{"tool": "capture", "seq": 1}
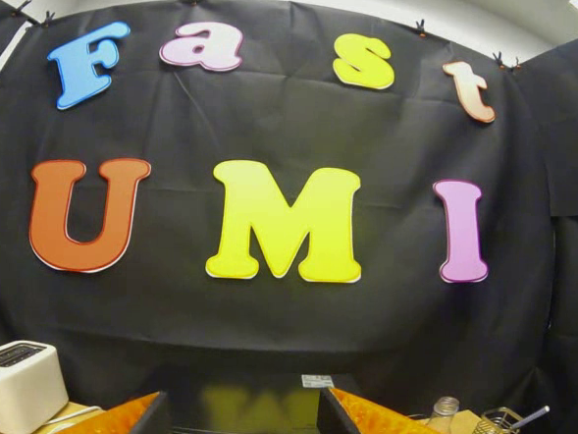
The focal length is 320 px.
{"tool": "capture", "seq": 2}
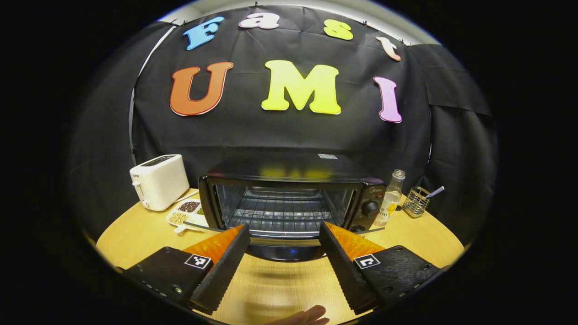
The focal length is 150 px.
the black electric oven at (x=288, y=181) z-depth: 21 centimeters
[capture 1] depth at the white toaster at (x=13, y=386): 29 centimeters
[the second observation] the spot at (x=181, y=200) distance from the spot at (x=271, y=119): 50 centimeters
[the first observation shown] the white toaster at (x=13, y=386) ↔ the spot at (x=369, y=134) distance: 99 centimeters
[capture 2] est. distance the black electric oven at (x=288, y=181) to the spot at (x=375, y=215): 19 centimeters
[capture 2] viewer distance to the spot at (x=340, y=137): 60 centimeters
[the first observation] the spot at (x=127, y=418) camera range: 9 centimeters
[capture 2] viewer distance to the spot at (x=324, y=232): 13 centimeters
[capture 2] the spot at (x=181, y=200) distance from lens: 42 centimeters
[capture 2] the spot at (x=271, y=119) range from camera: 56 centimeters
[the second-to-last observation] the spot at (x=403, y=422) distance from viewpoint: 9 centimeters
